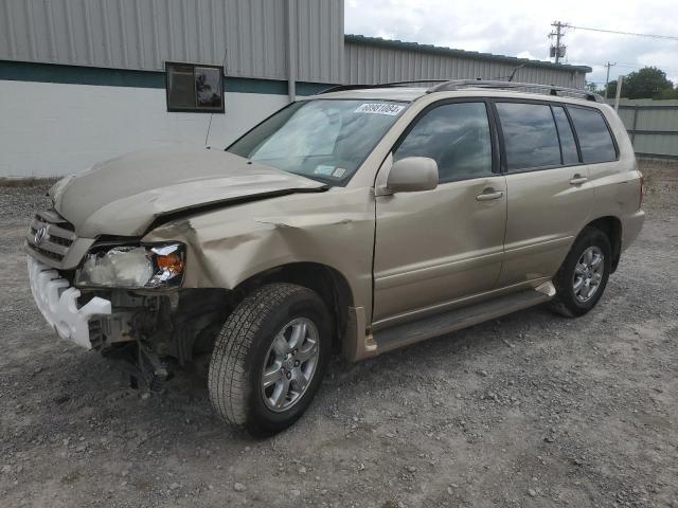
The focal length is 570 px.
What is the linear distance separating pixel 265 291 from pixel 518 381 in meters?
1.86

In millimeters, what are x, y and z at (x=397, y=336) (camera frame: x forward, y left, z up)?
(3457, -356, -497)

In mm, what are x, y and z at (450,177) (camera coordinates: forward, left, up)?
(3609, -707, 486)

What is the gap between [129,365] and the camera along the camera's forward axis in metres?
2.99

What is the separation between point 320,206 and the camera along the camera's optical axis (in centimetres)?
298

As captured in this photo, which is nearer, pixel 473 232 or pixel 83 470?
pixel 83 470

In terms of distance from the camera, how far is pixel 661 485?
8.80ft

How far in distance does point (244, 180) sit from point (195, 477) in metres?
1.47

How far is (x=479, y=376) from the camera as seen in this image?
376 centimetres

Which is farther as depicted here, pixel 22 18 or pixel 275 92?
pixel 275 92

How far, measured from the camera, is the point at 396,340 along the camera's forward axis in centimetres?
341

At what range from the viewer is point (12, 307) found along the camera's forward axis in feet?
15.3

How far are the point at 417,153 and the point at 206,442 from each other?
6.66ft

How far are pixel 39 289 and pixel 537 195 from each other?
3259mm

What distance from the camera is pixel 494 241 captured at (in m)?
3.88

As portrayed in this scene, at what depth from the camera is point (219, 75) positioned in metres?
12.7

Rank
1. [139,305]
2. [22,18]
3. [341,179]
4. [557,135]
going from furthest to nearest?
[22,18] → [557,135] → [341,179] → [139,305]

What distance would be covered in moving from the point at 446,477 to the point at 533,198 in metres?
2.21

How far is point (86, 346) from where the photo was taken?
8.45 feet

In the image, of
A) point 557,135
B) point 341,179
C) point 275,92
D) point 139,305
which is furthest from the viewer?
point 275,92

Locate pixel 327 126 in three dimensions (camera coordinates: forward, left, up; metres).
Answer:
(3.70, 0.07, 0.83)

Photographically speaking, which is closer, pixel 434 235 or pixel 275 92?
pixel 434 235

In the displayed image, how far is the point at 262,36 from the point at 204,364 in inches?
457
